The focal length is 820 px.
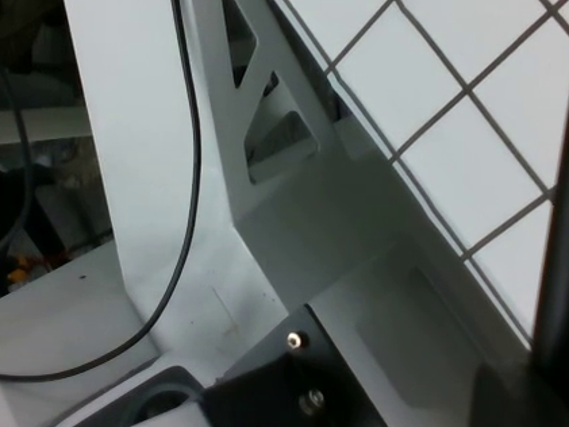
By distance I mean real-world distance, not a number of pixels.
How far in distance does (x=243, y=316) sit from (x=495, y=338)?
16.2 cm

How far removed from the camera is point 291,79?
0.521 meters

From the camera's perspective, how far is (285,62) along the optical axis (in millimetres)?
509

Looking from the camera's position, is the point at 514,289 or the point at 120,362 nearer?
the point at 514,289

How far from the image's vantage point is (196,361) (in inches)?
18.97

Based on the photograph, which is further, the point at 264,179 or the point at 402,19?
the point at 264,179

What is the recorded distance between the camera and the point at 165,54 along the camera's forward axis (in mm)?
452

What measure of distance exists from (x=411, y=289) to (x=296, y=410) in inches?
6.88

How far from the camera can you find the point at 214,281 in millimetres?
545

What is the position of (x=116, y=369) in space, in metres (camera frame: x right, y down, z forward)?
(-0.117, 0.109, 0.568)

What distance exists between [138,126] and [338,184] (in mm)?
161

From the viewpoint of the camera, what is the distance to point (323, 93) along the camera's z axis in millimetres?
559

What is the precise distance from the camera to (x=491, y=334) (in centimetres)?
54.1

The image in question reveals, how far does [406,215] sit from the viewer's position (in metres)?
0.589

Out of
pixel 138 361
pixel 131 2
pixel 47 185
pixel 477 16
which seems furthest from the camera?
pixel 47 185

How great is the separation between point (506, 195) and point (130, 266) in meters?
0.334

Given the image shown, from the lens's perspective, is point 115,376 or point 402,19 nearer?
point 402,19

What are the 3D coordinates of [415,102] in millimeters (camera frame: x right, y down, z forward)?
(52, -45, 332)

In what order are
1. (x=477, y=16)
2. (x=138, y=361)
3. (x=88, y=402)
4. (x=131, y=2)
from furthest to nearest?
(x=138, y=361) → (x=88, y=402) → (x=131, y=2) → (x=477, y=16)

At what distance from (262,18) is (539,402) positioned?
0.400 metres

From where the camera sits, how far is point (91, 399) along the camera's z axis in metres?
0.518

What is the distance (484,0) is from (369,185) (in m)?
0.294

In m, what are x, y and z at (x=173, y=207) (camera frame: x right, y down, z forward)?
(-0.071, -0.004, 0.525)
